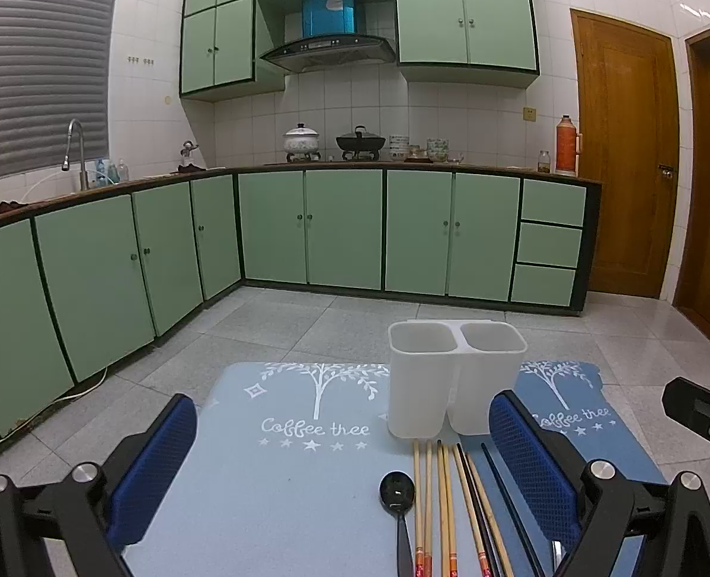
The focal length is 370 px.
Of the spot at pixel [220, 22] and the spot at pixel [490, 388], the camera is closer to the spot at pixel [490, 388].
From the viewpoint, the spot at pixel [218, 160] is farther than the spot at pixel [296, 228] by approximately 0.6 meters.
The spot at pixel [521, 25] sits 1.4 meters from the camera.
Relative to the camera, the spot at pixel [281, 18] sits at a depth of 2.1 meters.
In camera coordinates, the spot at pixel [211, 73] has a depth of 2.0 meters.
